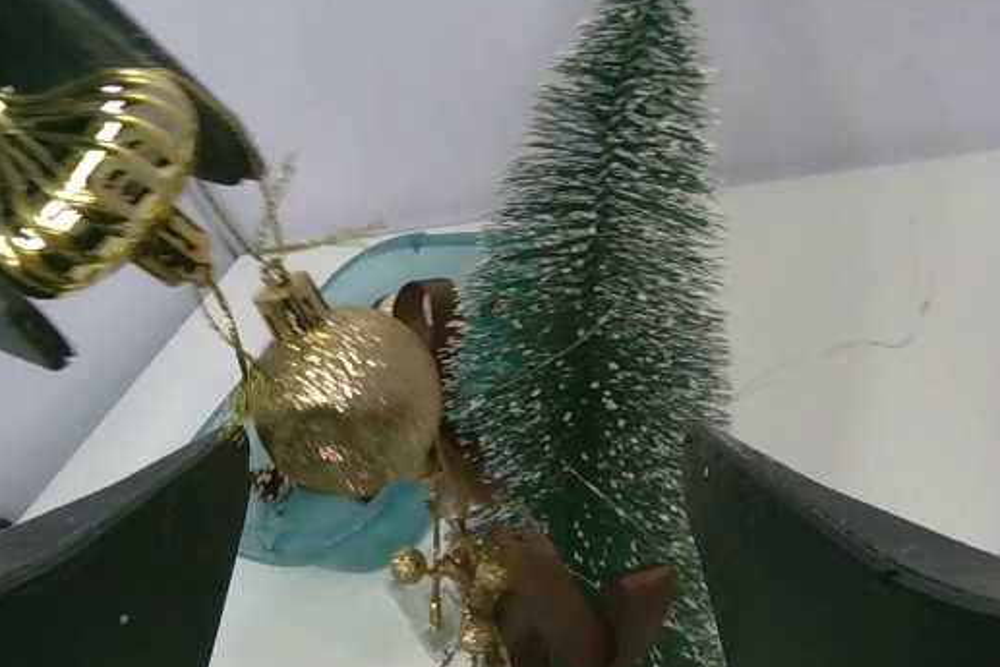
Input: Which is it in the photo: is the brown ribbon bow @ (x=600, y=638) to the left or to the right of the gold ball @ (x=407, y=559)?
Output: right
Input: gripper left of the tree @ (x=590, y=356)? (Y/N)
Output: Y
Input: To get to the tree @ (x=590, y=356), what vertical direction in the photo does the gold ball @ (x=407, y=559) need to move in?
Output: up
